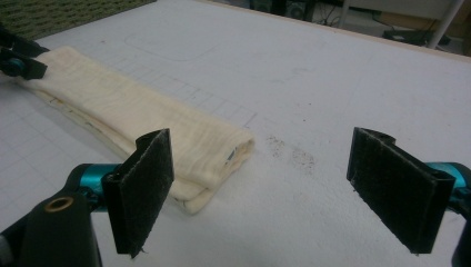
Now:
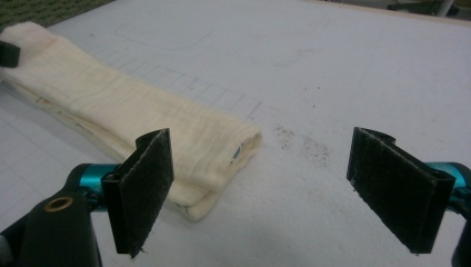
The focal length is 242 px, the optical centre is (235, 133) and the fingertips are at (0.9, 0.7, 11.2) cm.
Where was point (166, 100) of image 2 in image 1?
[169, 106]
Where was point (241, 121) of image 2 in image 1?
[237, 128]
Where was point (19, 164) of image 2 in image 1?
[32, 155]
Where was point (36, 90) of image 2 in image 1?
[52, 91]
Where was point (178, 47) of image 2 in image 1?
[183, 58]
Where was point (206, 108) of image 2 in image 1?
[206, 115]
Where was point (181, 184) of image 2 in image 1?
[180, 181]
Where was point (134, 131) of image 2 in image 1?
[140, 132]
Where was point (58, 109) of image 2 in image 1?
[70, 108]
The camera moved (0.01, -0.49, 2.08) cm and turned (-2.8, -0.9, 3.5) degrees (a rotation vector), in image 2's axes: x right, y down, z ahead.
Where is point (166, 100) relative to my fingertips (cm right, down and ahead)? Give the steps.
Same point in image 1: (169, 106)
Lens distortion: small
With the camera's turn undone = (169, 106) rotated by (2.8, 0.9, -3.5) degrees = (171, 98)
Parallax in x = 171 - 166 = 5 px, too small to triangulate
Depth by eye: about 21.3 cm
Right of the camera = (x - centre x) * depth / focal length = (166 - 235) * 21.3 / 242 = -6.1 cm
Down from the camera = (y - centre y) * depth / focal length = (100 - 133) * 21.3 / 242 = -2.9 cm
Offset = (right, down, depth) - fingertips = (-6.1, -2.9, 21.3) - (0.9, 0.7, 11.2) = (-7.0, -3.6, 10.1) cm
Would closing now pinch that exact spot? no
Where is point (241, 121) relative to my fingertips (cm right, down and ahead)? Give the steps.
Same point in image 1: (237, 128)
Lens distortion: small
With the camera's turn undone = (237, 128) rotated by (2.8, 0.9, -3.5) degrees = (240, 116)
Parallax in y = 116 - 121 = -5 px, too small to triangulate
Depth by eye: about 17.8 cm
Right of the camera = (x - centre x) * depth / focal length = (241 - 235) * 17.8 / 242 = 0.4 cm
Down from the camera = (y - centre y) * depth / focal length = (121 - 133) * 17.8 / 242 = -0.9 cm
Offset = (right, down, depth) - fingertips = (0.4, -0.9, 17.8) - (0.9, 0.7, 11.2) = (-0.5, -1.6, 6.6) cm
Would closing now pinch that exact spot? no
